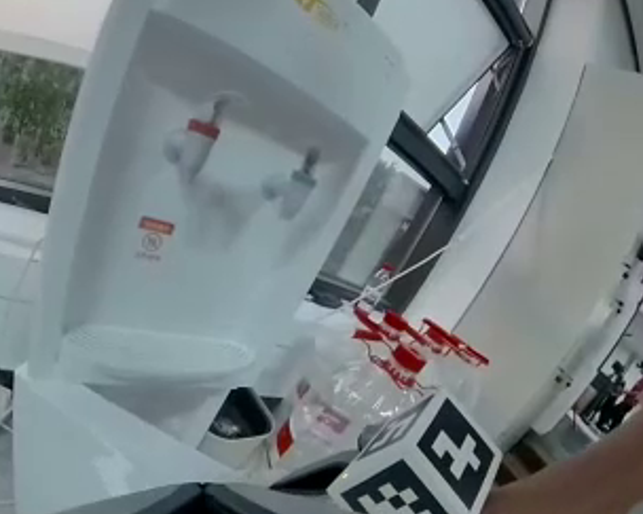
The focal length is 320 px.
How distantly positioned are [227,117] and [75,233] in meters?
0.167

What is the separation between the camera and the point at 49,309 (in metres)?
0.207

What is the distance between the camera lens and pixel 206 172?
0.290 m

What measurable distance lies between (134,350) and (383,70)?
38.1cm

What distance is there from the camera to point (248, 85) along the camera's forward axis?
0.860ft

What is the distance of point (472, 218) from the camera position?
1.528 metres

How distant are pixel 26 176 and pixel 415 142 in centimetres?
129.2

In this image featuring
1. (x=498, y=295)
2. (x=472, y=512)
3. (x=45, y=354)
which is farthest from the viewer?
(x=498, y=295)

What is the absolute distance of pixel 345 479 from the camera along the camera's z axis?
0.168 meters

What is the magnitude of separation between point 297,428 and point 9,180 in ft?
3.087

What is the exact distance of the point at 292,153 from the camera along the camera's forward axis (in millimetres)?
335

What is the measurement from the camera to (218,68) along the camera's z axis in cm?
24.1

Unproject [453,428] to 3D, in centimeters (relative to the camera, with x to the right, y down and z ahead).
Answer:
(8.4, 9.6, 17.9)

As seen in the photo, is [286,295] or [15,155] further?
[15,155]

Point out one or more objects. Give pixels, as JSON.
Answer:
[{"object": "white water dispenser", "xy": [225, 144]}]

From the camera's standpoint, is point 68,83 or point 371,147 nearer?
point 371,147

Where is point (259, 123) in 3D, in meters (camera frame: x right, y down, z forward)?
(-0.052, -0.126, 0.297)

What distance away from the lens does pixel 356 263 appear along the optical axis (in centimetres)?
157.1
